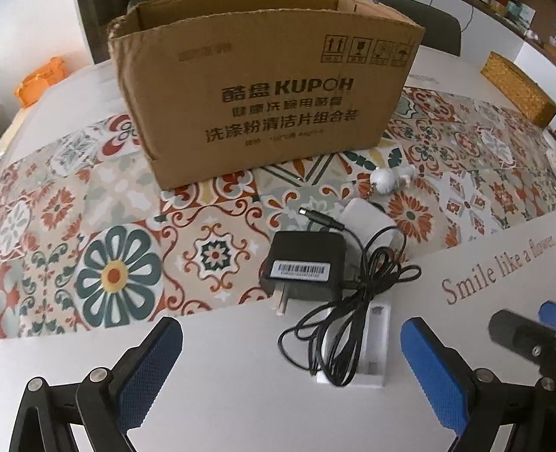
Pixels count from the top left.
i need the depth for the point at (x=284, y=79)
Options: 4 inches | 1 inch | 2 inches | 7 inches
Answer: 7 inches
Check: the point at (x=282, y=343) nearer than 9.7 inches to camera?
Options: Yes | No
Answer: Yes
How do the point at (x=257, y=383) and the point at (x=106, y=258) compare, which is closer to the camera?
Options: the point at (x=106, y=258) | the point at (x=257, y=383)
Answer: the point at (x=257, y=383)
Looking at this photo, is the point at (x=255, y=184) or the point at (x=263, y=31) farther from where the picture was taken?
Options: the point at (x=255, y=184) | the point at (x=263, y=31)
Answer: the point at (x=255, y=184)
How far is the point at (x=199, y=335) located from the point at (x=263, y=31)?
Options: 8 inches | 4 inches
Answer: 8 inches
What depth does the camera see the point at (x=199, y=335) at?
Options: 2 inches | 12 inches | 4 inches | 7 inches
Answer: 7 inches
